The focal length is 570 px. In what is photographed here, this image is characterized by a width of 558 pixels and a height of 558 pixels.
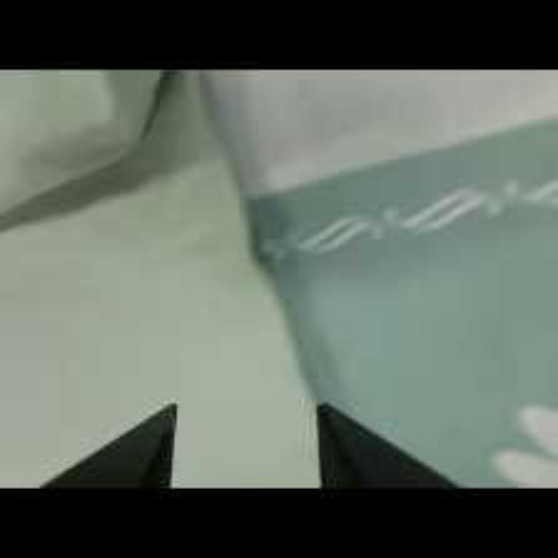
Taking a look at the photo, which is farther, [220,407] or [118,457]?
[220,407]

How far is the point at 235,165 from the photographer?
20.7 centimetres

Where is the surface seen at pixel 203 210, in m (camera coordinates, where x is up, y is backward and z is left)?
(0.038, -0.220, 0.015)

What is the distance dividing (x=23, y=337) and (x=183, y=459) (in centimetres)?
10.4

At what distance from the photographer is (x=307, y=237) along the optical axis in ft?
0.68

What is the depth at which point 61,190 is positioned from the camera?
24.8cm

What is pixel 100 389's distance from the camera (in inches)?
11.20

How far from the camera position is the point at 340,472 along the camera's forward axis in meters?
0.17

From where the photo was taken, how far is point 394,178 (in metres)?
0.18

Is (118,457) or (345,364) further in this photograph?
(345,364)

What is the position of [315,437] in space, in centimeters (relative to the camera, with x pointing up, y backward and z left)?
(-5.3, -23.8, -3.0)

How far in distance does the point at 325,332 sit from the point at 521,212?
79 millimetres

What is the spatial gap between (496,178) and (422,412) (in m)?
0.09

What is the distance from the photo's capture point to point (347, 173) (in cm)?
19.1

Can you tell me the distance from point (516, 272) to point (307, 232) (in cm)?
7.0

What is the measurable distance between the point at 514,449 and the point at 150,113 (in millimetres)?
180

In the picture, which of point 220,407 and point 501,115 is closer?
point 501,115

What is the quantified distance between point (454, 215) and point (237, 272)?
83 millimetres

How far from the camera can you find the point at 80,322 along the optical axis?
273 mm

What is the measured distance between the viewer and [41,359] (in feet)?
0.97

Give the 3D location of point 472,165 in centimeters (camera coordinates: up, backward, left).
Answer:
(4.4, -17.4, -7.0)
